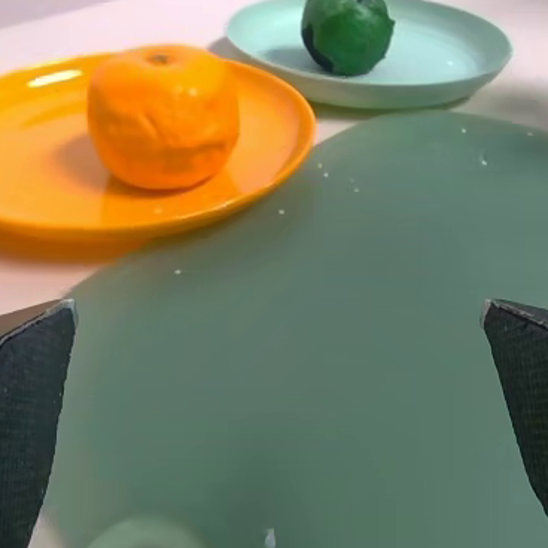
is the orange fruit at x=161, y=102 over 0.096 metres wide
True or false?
False.
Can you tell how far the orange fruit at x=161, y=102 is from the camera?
0.254 metres.
